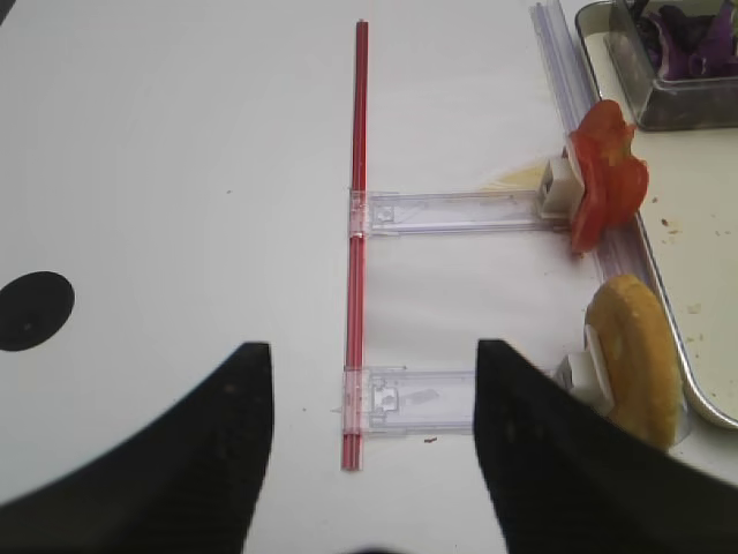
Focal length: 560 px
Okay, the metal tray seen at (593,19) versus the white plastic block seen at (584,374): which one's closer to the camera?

The white plastic block.

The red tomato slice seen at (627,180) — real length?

0.040 m.

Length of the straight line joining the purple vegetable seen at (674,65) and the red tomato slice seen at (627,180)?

0.149 m.

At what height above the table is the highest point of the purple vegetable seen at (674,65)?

0.031 m.

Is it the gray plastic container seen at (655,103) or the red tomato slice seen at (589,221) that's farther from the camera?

The gray plastic container.

